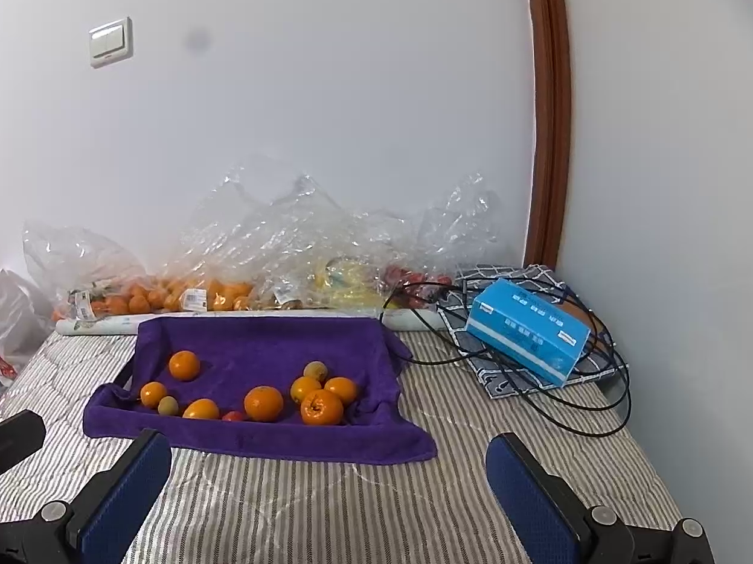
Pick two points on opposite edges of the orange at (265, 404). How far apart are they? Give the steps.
True size: about 4.3 cm
Edge pixels: (244, 404), (283, 404)
Size in pixels = 283 - 244 = 39 px
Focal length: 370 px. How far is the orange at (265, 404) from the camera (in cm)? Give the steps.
Distance from the camera = focal length * true size / size in pixels = 370 * 4.3 / 39 = 40.8 cm
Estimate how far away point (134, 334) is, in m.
0.570
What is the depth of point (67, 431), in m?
0.379
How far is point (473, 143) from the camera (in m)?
0.581
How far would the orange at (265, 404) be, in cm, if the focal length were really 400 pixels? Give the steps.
Distance from the camera = focal length * true size / size in pixels = 400 * 4.3 / 39 = 44.1 cm
